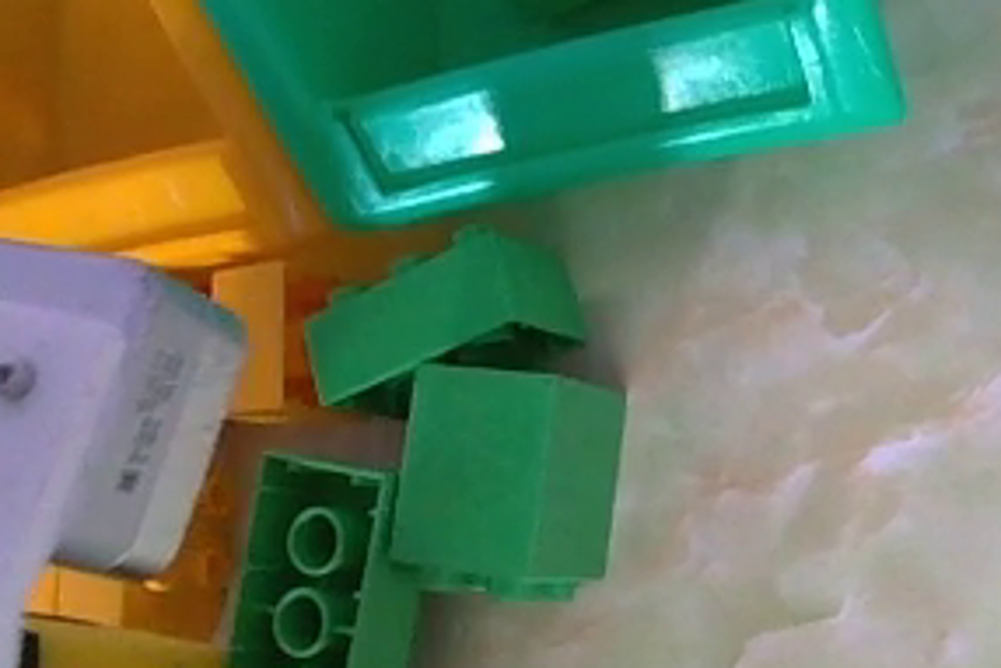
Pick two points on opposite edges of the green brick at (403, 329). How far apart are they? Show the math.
Real span ~ 5.4 cm
Edges: (314, 362), (564, 272)
Span in pixels = sqrt((564 - 314)**2 + (362 - 272)**2) = 266 px
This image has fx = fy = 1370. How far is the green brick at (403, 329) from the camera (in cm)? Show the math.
Distance from the camera = focal length * real span / span in pixels = 1370 * 5.4 / 266 = 27.8 cm
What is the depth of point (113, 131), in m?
0.355
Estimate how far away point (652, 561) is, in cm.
27.4
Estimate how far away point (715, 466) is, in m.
0.273
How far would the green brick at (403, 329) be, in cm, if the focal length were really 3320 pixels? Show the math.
Distance from the camera = focal length * real span / span in pixels = 3320 * 5.4 / 266 = 67.4 cm
